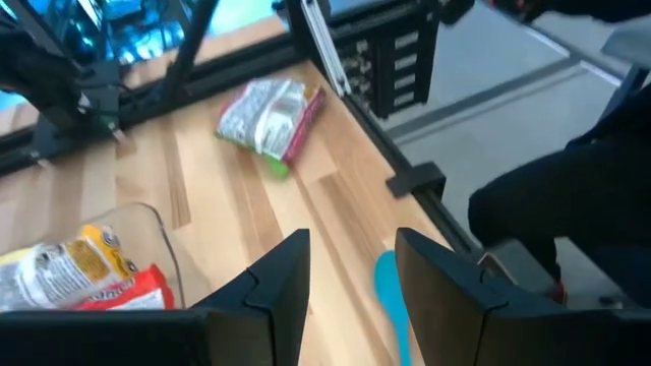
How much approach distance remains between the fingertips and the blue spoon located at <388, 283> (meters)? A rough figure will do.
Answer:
That'd be 0.14 m.
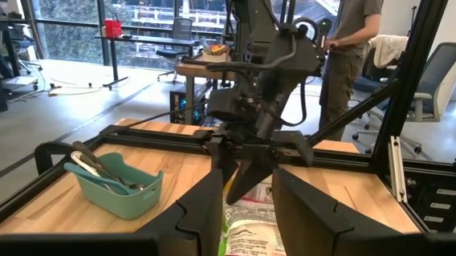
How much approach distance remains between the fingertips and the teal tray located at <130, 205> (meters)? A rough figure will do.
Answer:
That'd be 0.27 m.
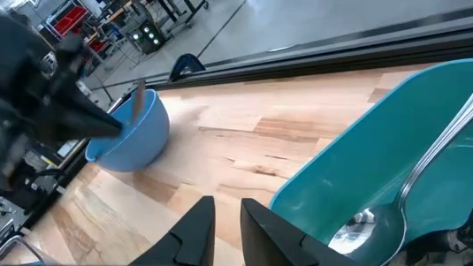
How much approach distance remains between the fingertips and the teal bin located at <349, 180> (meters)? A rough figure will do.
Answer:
That'd be 0.08 m.
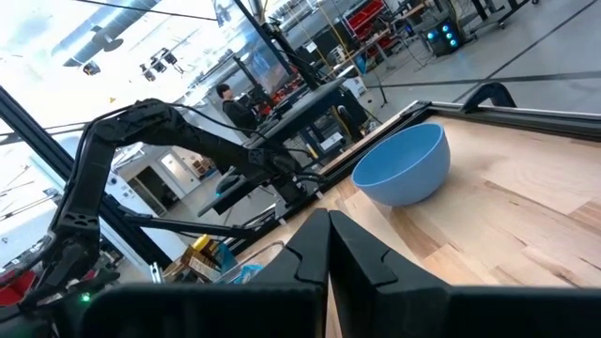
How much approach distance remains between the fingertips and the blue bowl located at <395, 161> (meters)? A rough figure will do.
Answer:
That'd be 0.39 m.
